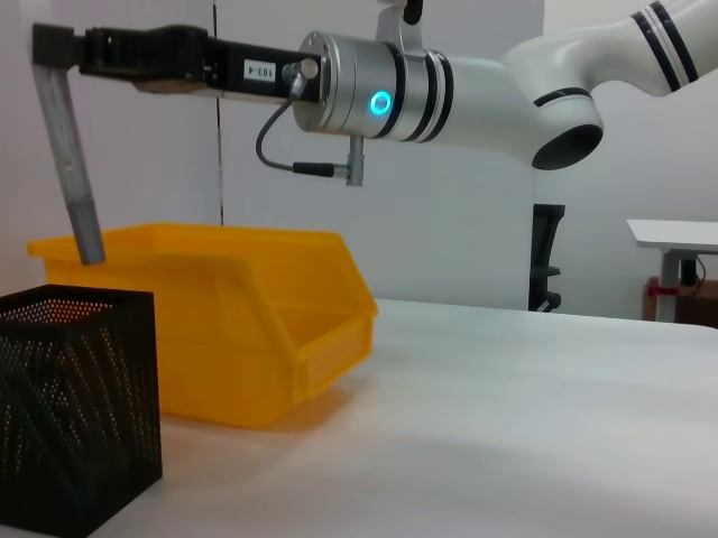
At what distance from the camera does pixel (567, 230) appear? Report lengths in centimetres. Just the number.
266.1
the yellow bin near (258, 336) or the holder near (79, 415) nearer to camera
holder
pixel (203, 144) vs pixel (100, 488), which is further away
pixel (203, 144)
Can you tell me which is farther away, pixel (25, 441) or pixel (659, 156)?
pixel (659, 156)
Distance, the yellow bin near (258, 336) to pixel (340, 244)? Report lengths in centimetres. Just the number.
13.1
